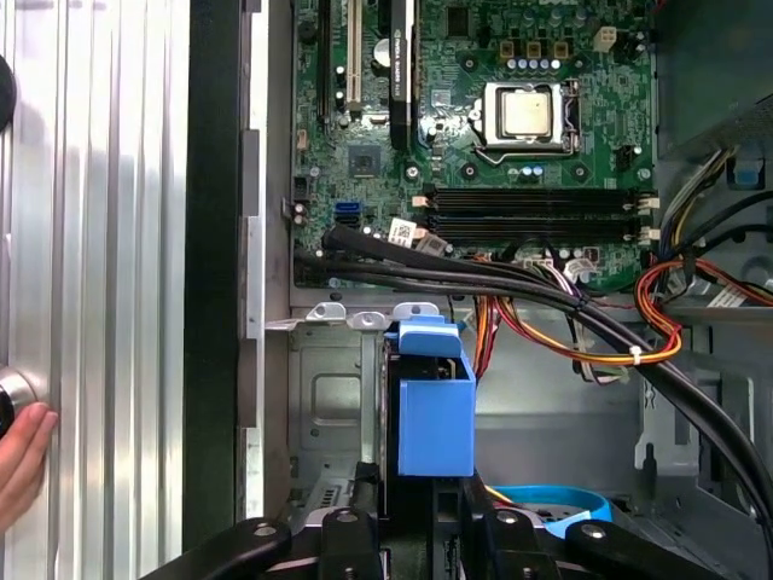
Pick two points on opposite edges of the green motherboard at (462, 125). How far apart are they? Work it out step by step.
Real span ≈ 24.5 cm
Edges: (296, 125), (651, 125)
Apparent span = 651 - 296 = 355 px
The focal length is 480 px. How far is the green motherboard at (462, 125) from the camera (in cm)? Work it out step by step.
Depth = focal length × real span / apparent span = 480 × 24.5 / 355 = 33.1 cm
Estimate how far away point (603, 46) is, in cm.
32.3
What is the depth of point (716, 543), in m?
0.264
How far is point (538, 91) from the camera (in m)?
0.324
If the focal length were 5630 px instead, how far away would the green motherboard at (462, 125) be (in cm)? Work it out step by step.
Depth = focal length × real span / apparent span = 5630 × 24.5 / 355 = 388.5 cm
